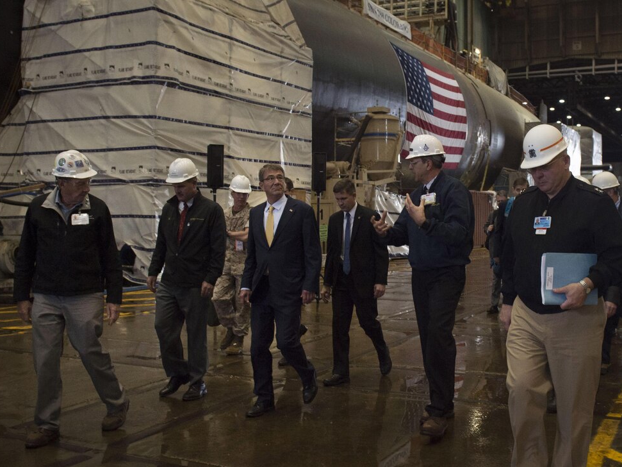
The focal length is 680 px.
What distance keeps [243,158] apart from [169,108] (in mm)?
2046

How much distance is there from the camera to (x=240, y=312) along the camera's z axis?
23.2 feet

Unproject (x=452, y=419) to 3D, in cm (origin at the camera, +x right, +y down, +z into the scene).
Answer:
(99, 130, 474)

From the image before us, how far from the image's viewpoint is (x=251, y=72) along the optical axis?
45.5 ft

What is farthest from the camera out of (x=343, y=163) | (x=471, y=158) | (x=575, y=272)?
(x=471, y=158)

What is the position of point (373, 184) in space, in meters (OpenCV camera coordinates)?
(1.67, -1.30, 17.94)

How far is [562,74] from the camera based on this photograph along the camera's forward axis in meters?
39.7

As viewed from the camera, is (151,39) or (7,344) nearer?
(7,344)

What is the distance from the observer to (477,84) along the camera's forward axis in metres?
28.1

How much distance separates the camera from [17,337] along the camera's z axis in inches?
308

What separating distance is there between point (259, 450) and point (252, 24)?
11.5 meters

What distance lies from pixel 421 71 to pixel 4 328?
654 inches

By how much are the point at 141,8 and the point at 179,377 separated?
8.53 metres

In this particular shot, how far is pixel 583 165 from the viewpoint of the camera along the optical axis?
37569 millimetres

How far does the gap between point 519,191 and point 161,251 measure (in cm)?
580

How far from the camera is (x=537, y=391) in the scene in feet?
10.6

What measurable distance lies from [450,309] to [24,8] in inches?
457

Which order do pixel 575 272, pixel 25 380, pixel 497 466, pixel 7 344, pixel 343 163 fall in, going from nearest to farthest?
pixel 575 272
pixel 497 466
pixel 25 380
pixel 7 344
pixel 343 163

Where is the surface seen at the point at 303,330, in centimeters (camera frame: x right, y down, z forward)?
(-8, 104, 724)

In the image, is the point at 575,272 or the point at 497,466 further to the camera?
the point at 497,466

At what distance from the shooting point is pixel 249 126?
13749mm

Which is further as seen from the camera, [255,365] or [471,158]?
[471,158]

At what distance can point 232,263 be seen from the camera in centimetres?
712
